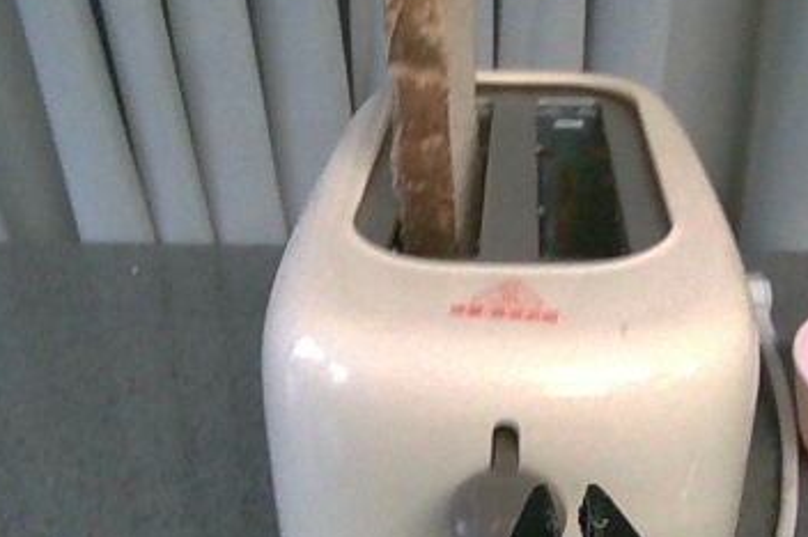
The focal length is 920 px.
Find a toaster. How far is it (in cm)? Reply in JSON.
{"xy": [581, 352], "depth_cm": 19.7}
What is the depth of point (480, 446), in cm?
19.5
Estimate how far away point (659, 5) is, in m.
0.503
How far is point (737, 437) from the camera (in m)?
0.214
